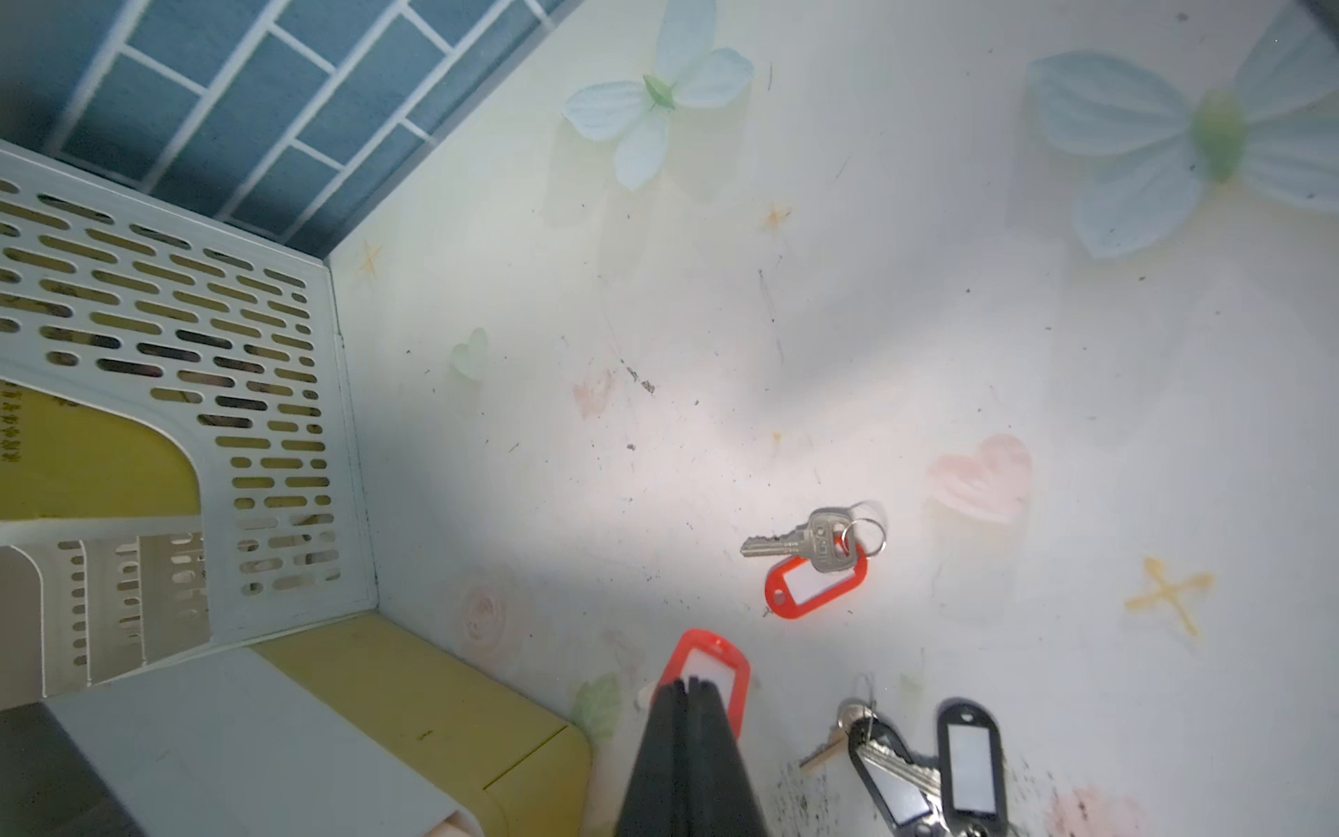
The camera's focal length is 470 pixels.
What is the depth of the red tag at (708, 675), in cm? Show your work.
Physical size ≈ 4.1 cm
Endpoints: (673, 653), (745, 698)
Apparent size = √((745 − 673)² + (698 − 653)²) = 85 px
Depth = focal length × physical size ÷ apparent size = 470 × 4.1 ÷ 85 = 22.7 cm
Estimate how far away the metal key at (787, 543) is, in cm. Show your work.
Physical size ≈ 4.5 cm
Endpoints: (741, 548), (837, 539)
Apparent size = √((837 − 741)² + (548 − 539)²) = 96 px
Depth = focal length × physical size ÷ apparent size = 470 × 4.5 ÷ 96 = 22.0 cm
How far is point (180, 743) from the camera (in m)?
0.198
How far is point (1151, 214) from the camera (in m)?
0.180
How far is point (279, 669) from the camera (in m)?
0.253
